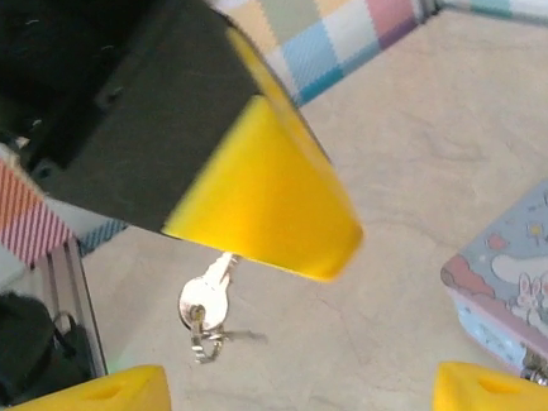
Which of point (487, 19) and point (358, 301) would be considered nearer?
point (358, 301)

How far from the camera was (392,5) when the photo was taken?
0.868 meters

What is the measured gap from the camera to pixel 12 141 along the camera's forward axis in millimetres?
134

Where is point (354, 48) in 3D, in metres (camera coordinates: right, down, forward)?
(0.144, -0.277, 0.871)

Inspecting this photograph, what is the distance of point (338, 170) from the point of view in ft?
2.064

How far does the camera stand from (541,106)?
55.3 centimetres

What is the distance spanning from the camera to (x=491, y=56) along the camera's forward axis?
66.7cm

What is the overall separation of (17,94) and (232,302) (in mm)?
433

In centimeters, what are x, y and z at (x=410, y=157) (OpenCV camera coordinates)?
(16.3, -5.7, 58.6)

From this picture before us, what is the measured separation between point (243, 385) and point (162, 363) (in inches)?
4.21

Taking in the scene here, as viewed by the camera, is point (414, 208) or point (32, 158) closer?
point (32, 158)

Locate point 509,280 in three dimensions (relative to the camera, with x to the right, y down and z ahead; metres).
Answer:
(0.161, 0.051, 0.333)

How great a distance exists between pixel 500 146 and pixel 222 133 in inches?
20.02

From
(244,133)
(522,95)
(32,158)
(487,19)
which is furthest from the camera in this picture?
(487,19)

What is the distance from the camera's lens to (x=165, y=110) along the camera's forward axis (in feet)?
0.359

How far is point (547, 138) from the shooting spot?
0.513 metres

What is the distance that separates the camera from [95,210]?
112 mm

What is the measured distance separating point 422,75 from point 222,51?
25.97 inches

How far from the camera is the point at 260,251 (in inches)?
4.18

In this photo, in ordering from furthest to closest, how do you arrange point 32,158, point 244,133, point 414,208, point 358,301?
point 414,208 → point 358,301 → point 32,158 → point 244,133

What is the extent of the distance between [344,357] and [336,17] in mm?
603

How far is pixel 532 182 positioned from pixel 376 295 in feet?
0.629
